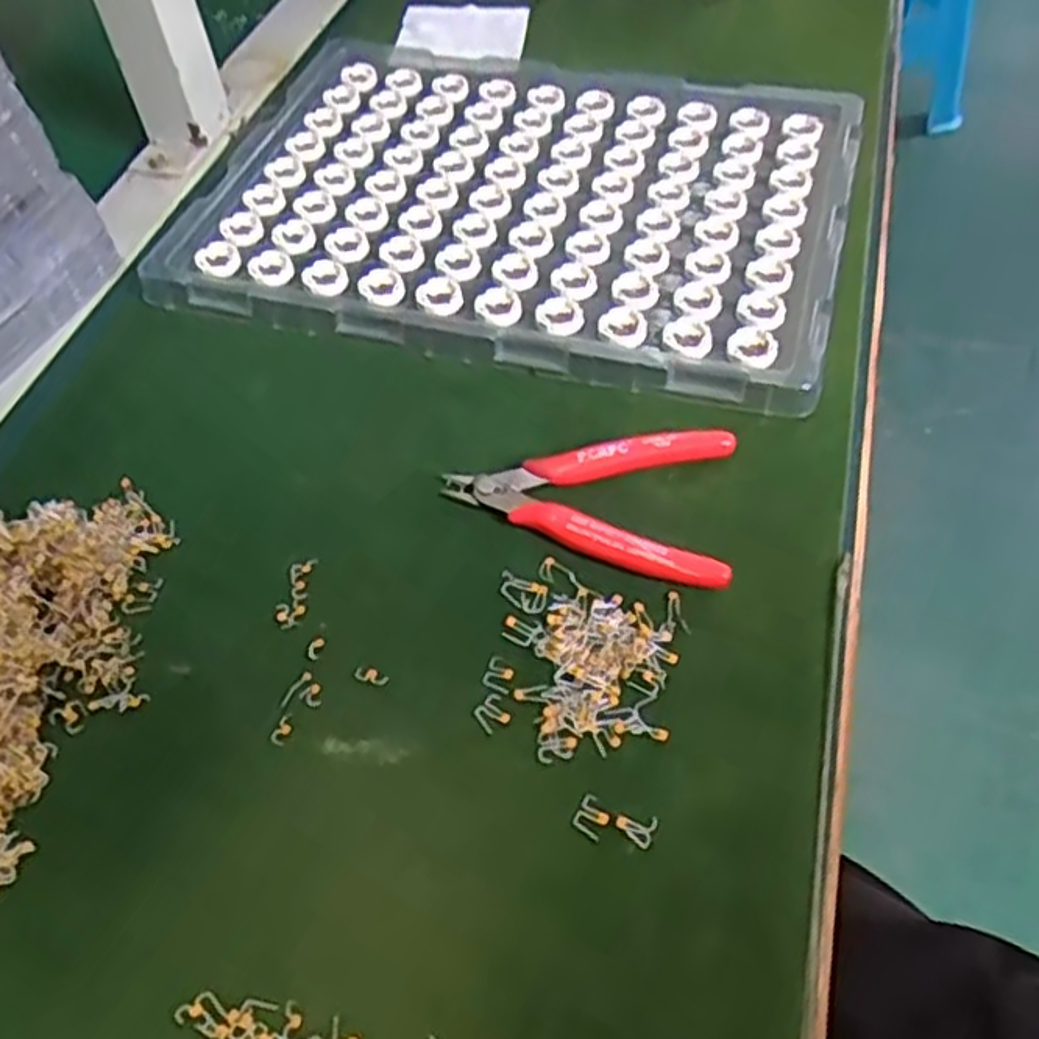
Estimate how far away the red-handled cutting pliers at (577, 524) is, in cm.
41.6
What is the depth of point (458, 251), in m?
0.538
